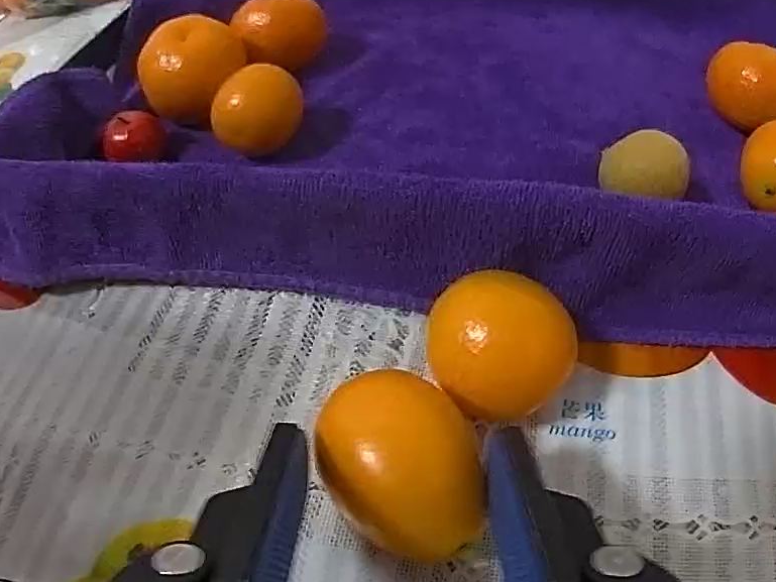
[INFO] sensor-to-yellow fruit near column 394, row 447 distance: 0.112 metres
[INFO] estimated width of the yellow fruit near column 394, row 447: 0.040 metres
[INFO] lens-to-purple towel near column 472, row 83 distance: 0.240 metres
